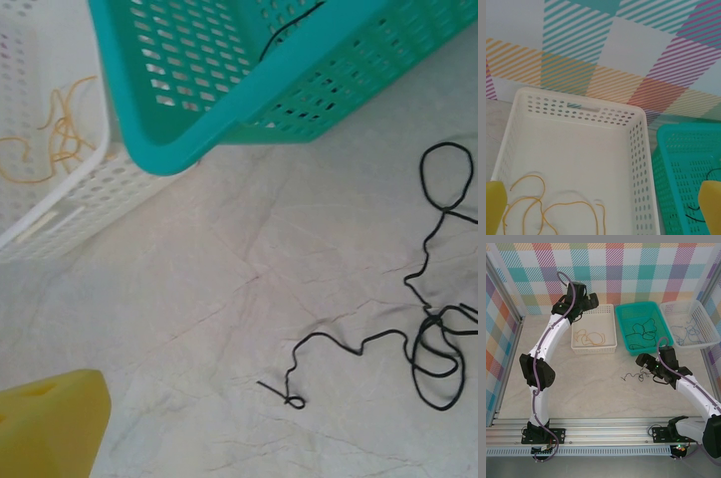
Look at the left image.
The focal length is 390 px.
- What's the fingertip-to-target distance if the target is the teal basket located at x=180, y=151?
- Approximately 10.6 cm.
